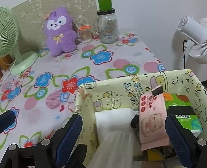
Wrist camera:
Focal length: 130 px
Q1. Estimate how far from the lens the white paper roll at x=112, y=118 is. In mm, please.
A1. 204

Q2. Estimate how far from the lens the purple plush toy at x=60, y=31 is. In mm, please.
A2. 474

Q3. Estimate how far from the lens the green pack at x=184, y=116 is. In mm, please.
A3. 138

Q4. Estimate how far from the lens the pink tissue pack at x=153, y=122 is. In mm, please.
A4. 145

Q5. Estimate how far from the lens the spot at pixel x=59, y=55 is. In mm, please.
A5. 516

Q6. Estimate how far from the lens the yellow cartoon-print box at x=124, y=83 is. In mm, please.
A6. 195

